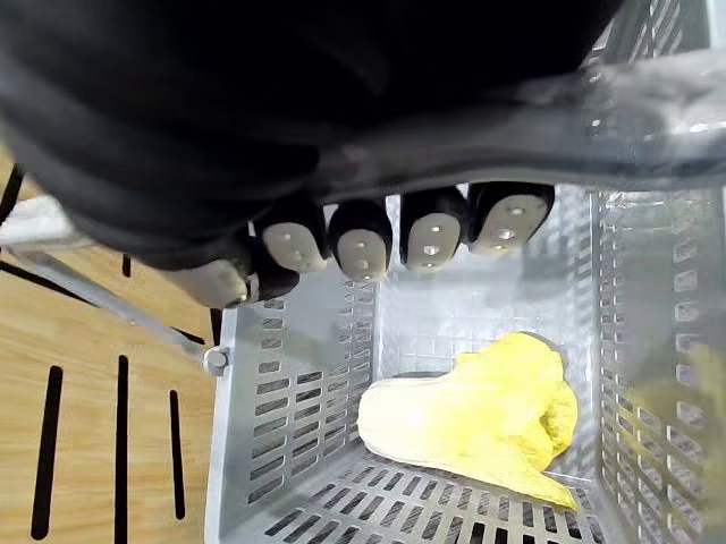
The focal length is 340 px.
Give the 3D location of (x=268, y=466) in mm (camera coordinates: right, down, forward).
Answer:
(-62, 131, 249)

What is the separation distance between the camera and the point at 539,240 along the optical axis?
30.6cm

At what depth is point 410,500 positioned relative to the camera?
0.257 meters

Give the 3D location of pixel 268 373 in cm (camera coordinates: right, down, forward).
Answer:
(-6.2, 6.3, 24.8)

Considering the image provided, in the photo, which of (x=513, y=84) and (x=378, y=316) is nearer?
(x=513, y=84)

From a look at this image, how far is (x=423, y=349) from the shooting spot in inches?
13.83

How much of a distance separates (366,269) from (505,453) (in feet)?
0.831

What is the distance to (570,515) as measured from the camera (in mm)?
230

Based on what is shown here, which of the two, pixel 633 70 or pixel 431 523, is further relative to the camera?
pixel 431 523

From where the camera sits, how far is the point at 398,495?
0.263m

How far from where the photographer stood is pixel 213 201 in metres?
0.061

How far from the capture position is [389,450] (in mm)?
311

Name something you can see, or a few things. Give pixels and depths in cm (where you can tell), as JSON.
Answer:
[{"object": "yellow leafy vegetable", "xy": [477, 413]}, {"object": "basket", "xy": [295, 397], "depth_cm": 27.3}]

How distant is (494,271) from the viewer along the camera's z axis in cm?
32.3

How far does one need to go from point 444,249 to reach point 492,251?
0.014 meters

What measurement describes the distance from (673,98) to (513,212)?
31 millimetres

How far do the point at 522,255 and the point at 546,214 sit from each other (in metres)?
0.259

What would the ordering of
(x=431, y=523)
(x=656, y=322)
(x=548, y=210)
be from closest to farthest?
(x=548, y=210) → (x=656, y=322) → (x=431, y=523)
